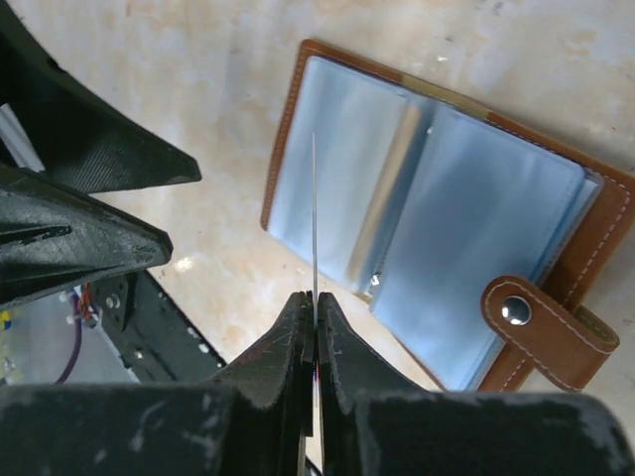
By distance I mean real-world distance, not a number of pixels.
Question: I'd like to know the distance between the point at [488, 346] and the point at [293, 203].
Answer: Approximately 11.4 centimeters

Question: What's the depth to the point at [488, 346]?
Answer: Approximately 14.9 centimeters

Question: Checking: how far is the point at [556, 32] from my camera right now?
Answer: Approximately 13.8 centimeters

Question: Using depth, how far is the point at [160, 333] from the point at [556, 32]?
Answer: Approximately 34.8 centimeters

